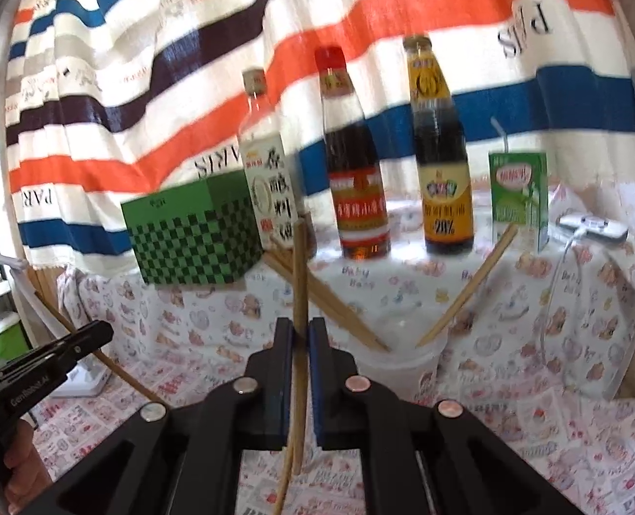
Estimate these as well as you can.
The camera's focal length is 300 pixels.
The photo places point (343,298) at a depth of 0.341 m.
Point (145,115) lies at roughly 0.361 m from the camera.
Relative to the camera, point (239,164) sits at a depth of 0.444 m.
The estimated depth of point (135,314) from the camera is 0.477 m.
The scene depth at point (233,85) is 0.382 m.
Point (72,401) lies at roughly 0.329 m from the camera.
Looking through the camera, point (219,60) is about 0.352 m away.
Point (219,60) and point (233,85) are 0.047 m apart.
